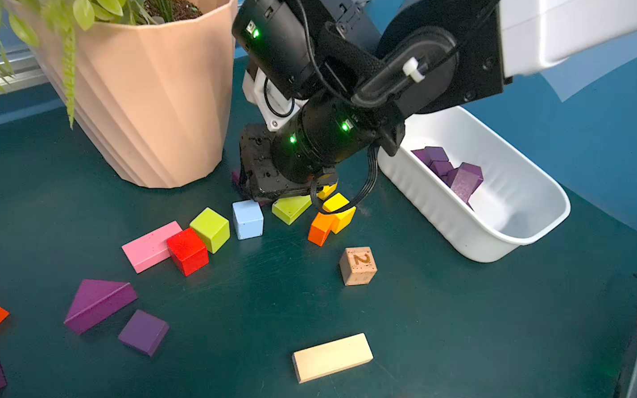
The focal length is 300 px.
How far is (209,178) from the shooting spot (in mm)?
387

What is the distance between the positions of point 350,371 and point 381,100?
0.226 meters

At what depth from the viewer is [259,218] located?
0.331 metres

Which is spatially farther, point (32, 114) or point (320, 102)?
point (32, 114)

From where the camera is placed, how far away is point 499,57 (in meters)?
0.167

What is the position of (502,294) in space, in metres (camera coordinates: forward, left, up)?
(0.371, -0.225, -0.113)

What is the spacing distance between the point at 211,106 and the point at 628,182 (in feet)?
2.086

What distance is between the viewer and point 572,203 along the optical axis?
0.519m

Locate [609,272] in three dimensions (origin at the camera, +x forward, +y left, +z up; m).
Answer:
(0.437, -0.407, -0.100)

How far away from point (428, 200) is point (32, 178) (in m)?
0.479

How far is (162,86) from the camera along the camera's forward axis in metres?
0.269

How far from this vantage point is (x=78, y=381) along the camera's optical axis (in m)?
0.222

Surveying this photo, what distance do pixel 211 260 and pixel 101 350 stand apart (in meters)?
0.123

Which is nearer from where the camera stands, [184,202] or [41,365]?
[41,365]

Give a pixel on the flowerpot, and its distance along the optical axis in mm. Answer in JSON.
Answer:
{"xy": [157, 103], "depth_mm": 277}

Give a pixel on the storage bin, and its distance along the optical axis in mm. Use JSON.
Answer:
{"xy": [481, 237], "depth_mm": 360}

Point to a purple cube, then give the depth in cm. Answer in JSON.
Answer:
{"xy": [143, 333], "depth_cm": 24.4}

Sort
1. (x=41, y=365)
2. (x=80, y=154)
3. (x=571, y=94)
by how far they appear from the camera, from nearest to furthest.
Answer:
(x=41, y=365) → (x=80, y=154) → (x=571, y=94)

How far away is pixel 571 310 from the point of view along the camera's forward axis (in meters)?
0.379

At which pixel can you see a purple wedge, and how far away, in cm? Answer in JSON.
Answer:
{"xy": [97, 303], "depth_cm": 24.2}

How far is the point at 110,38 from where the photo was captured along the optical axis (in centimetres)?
22.7
